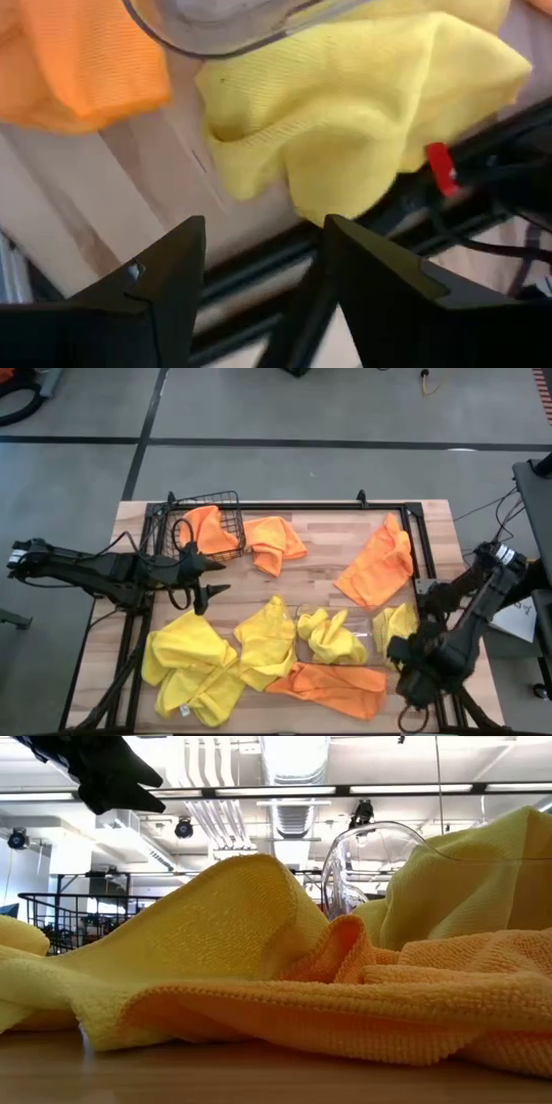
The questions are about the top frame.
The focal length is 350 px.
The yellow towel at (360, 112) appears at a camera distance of 0.181 metres.
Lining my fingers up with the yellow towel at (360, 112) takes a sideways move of 0.051 metres to the right.
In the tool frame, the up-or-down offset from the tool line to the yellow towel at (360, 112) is 0.023 metres up.
